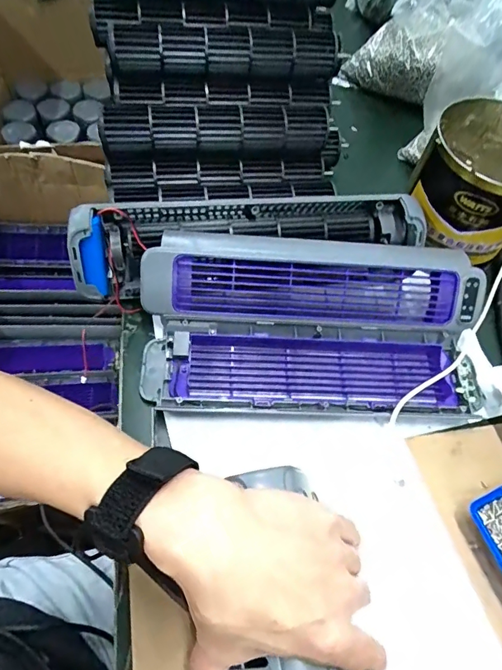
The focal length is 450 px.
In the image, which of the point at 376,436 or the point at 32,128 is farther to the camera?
the point at 32,128

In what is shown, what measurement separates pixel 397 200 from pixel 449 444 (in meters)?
0.22

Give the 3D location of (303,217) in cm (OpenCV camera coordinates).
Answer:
(4.9, -10.8, 41.1)

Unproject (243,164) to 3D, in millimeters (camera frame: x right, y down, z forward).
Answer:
(-8, -171, 449)

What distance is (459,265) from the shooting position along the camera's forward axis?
39.5 cm

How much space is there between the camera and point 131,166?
428 mm

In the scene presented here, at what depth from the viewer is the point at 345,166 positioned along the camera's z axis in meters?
0.59

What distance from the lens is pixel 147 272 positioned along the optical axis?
371mm

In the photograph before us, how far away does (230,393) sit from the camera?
379 mm

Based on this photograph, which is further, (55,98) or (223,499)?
(55,98)

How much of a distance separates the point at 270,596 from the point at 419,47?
23.69 inches

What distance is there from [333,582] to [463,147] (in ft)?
1.40

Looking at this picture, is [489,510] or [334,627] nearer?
[334,627]

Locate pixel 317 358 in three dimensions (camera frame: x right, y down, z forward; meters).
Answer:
(0.059, 0.021, 0.396)

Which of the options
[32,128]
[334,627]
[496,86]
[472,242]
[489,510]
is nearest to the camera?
[334,627]

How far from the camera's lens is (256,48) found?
43.8 centimetres

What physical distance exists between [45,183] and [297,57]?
0.49 m

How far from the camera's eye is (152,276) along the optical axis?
0.37 metres

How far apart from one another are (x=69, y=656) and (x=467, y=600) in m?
0.32

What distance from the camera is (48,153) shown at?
27.64 inches

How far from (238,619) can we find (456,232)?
1.193 ft

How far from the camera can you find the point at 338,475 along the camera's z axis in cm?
36.9

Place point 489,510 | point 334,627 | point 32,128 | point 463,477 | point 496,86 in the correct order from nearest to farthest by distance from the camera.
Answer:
point 334,627, point 489,510, point 463,477, point 496,86, point 32,128
